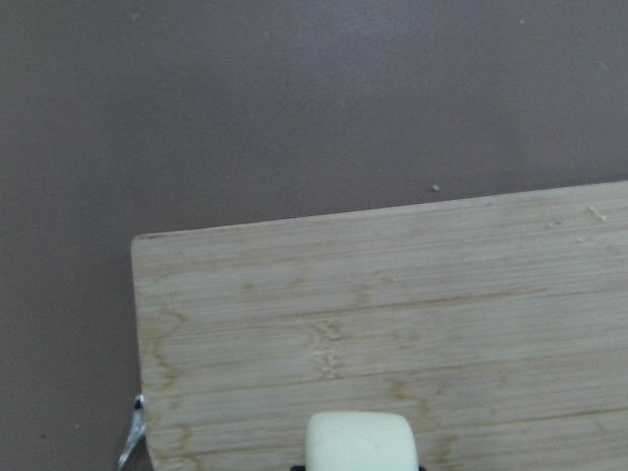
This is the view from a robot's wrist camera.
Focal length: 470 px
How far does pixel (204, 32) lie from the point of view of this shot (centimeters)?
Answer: ~21.8 cm.
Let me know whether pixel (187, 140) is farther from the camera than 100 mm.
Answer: Yes.
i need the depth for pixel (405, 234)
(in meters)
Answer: ~0.187 m.
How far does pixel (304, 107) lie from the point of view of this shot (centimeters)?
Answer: ~21.3 cm.
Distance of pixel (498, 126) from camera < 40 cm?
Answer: Yes.
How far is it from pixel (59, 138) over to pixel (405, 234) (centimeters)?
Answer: ~16.1 cm.
